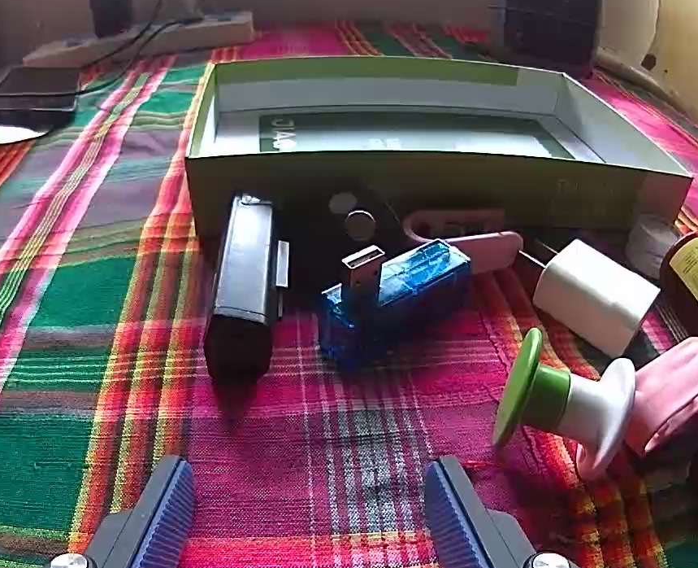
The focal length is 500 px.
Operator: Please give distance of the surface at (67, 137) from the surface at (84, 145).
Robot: ~1.1 in
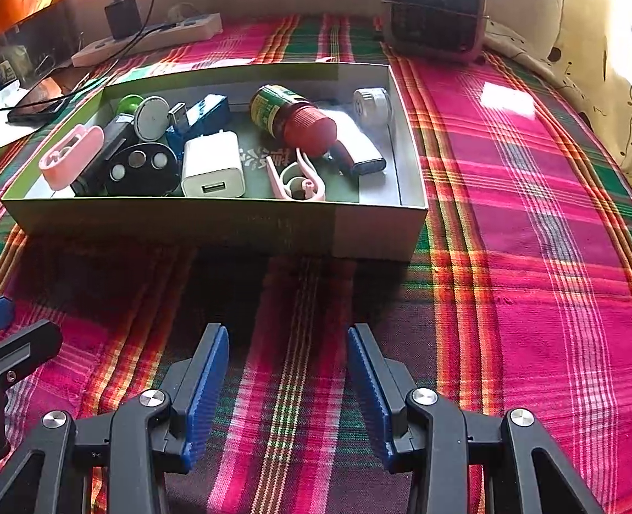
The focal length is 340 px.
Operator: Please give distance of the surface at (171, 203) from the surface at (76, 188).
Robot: ~3.9 in
